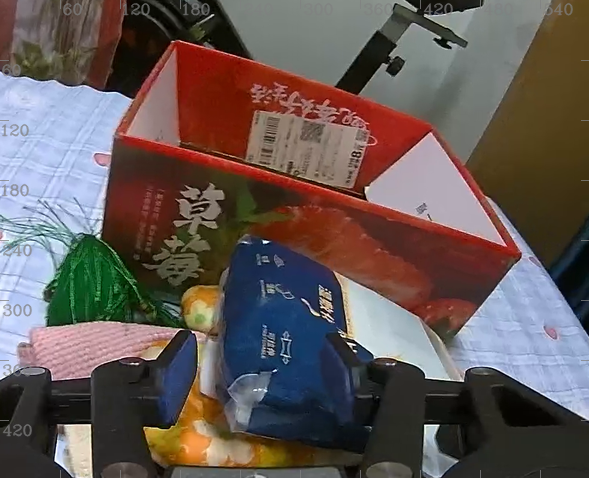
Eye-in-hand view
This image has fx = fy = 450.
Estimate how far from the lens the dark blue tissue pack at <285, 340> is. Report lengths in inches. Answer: 7.7in
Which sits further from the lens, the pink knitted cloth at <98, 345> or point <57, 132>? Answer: point <57, 132>
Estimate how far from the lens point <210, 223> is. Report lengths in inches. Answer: 11.1in
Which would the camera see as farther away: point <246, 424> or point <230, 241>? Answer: point <230, 241>
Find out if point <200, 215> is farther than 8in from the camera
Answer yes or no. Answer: yes
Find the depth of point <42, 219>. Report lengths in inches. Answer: 13.3in
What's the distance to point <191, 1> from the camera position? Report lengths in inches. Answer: 39.7in
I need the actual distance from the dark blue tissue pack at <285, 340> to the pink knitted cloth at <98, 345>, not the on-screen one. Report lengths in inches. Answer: 4.5in
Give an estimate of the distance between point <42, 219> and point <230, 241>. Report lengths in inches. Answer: 6.9in
